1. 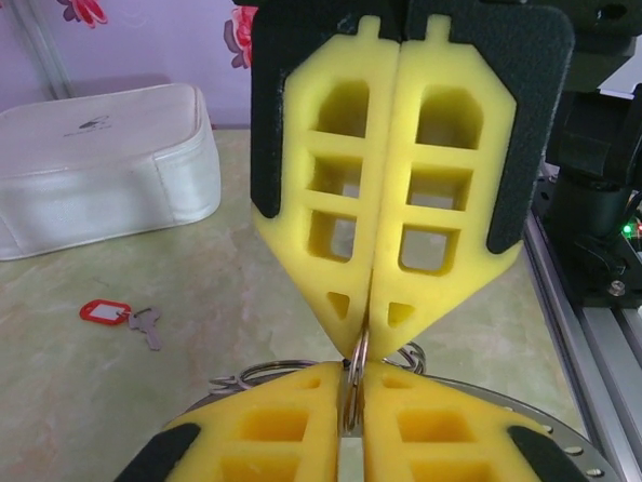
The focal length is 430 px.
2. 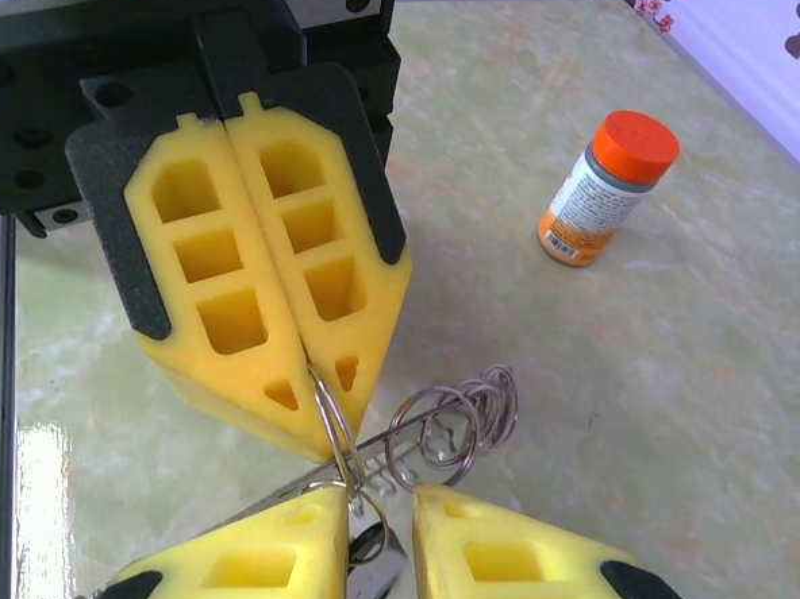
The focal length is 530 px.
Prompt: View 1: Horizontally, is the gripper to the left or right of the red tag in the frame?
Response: Right

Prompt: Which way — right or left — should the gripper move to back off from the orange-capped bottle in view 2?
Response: Left

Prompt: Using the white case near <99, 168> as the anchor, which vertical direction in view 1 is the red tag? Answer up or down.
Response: Down

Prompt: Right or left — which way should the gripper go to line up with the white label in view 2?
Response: Right

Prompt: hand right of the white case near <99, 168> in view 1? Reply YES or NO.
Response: YES

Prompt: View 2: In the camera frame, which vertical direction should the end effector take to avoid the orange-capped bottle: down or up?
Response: Down

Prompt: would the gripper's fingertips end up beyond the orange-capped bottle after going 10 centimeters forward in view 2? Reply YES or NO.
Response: NO

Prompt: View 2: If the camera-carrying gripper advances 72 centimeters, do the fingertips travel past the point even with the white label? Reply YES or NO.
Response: YES

